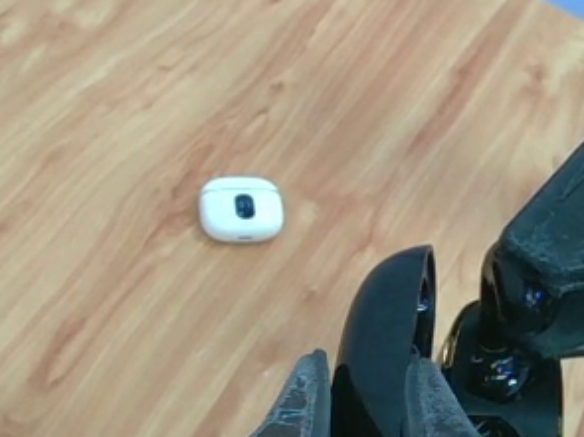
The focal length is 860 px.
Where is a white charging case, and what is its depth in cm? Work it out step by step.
Pixel: (242, 216)
Edge pixels: (198, 209), (282, 209)
Size in the image = 282 - 198 = 84 px
Real size: about 5.3 cm
Depth = focal length * real size / size in the image = 860 * 5.3 / 84 = 54.3 cm
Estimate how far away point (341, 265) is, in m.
0.572
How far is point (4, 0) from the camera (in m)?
0.619
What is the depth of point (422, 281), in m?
0.155
